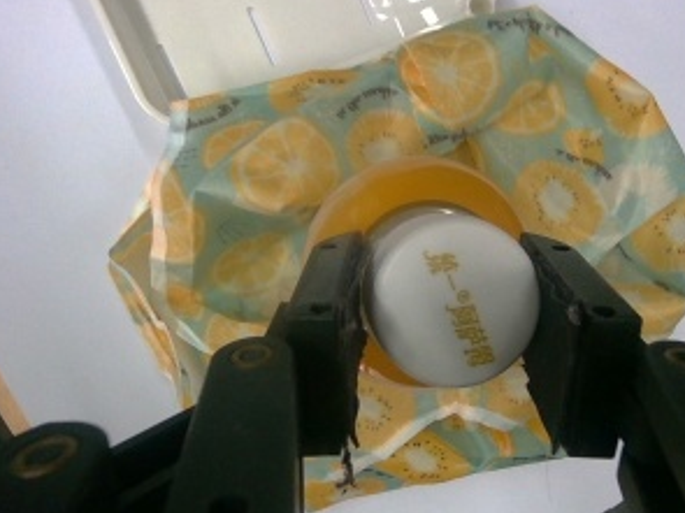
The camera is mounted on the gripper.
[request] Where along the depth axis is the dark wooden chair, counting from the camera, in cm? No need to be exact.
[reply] not in this picture
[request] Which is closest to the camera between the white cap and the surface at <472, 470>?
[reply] white cap
